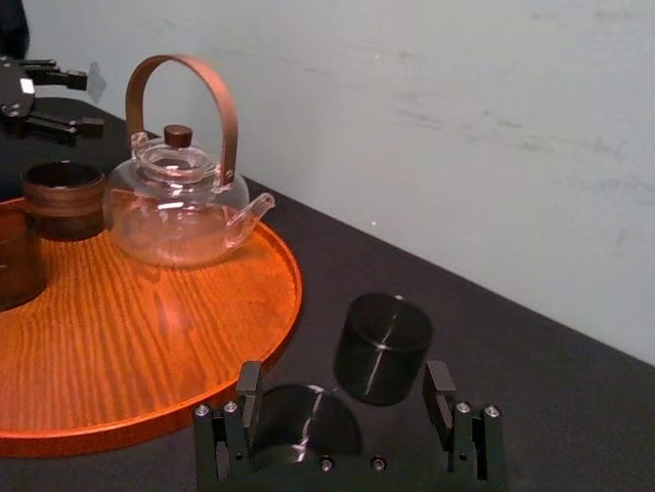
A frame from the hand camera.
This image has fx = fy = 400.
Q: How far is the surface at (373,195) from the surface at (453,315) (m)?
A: 0.194 m
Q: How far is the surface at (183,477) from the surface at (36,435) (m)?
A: 0.083 m
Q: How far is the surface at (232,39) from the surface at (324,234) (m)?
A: 0.312 m
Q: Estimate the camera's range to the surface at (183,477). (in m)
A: 0.232 m
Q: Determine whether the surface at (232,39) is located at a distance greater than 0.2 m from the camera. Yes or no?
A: Yes
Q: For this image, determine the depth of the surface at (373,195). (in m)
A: 0.532 m
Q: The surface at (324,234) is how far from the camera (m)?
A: 0.520 m
